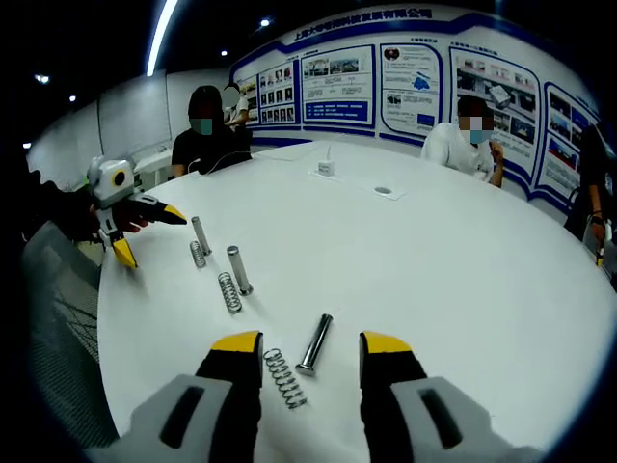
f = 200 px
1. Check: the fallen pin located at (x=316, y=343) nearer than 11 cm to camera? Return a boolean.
False
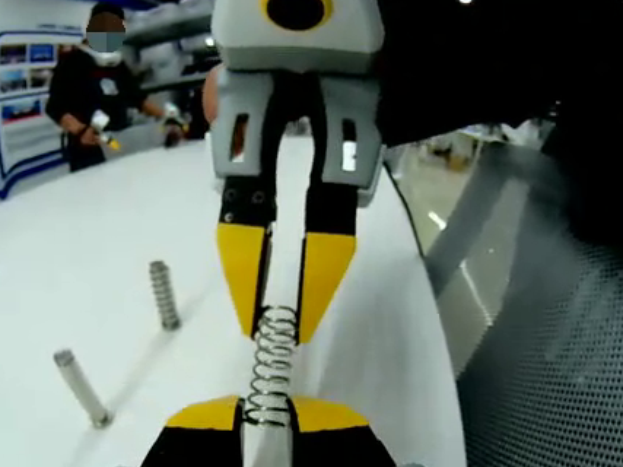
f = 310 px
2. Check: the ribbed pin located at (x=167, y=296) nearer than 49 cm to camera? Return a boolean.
True
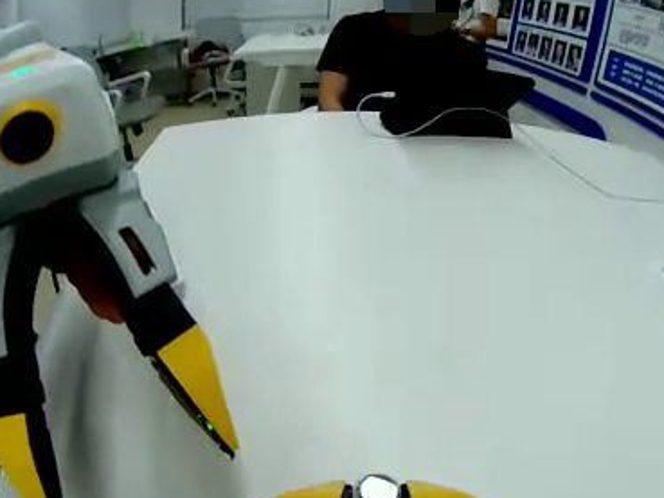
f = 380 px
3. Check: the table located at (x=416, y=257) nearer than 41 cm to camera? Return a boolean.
True
